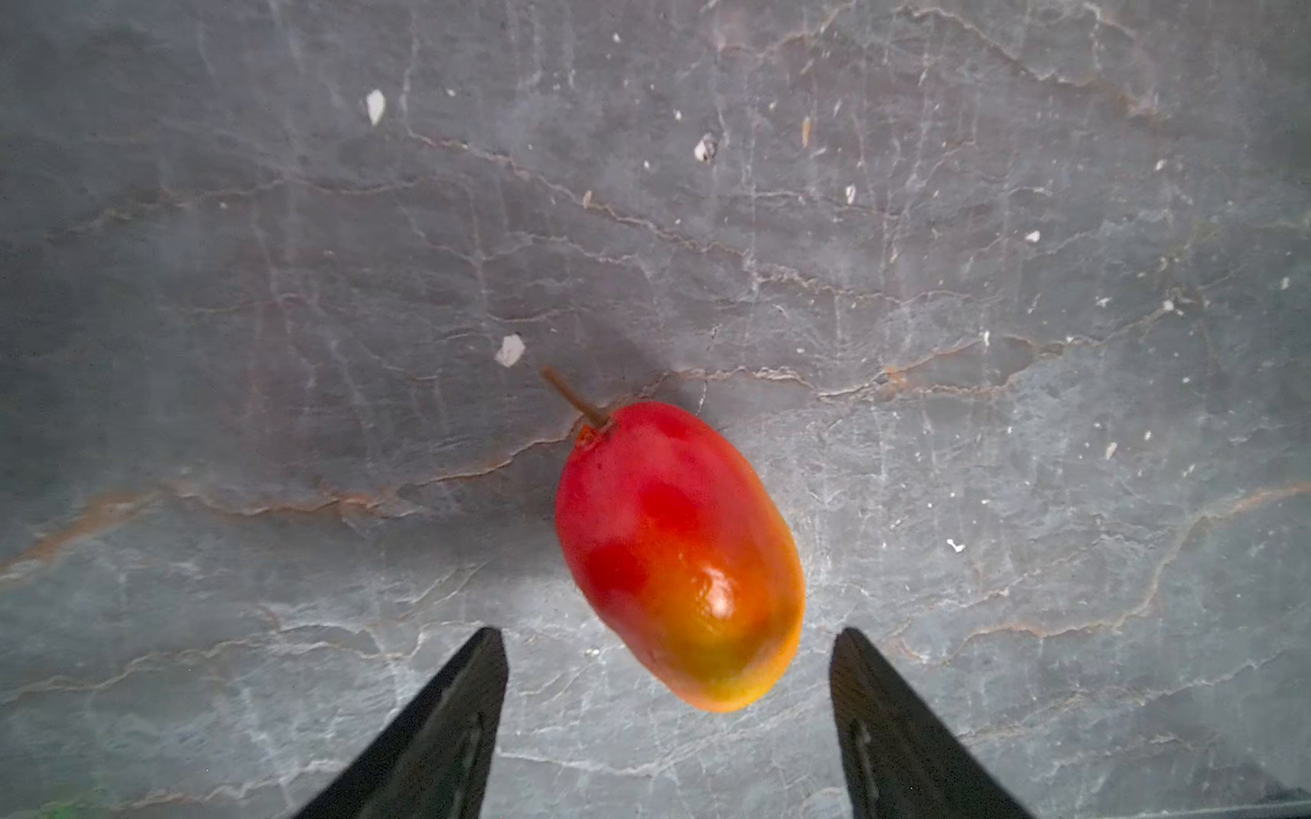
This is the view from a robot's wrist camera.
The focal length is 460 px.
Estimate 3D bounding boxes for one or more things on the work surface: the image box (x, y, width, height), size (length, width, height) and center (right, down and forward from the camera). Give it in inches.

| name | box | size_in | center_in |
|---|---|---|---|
| red mango | [543, 369, 262, 343] | [2.7, 1.7, 2.0] | [0.0, 0.8, 4.3] |

